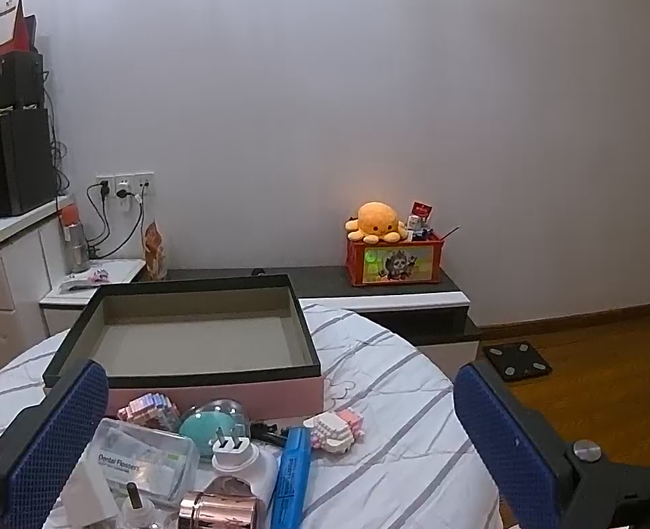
Prompt: Given point x=156, y=207 and point x=617, y=218, return the one farther from the camera. Tell me briefly.
Response: Looks like point x=617, y=218.

Prompt: Report the depth value at point x=71, y=203. Tell me briefly.
Response: Approximately 4.5 feet.

Prompt: Which of point x=498, y=114 and point x=277, y=497 is the camera farther from? Tell me briefly.
Response: Point x=498, y=114 lies farther out.

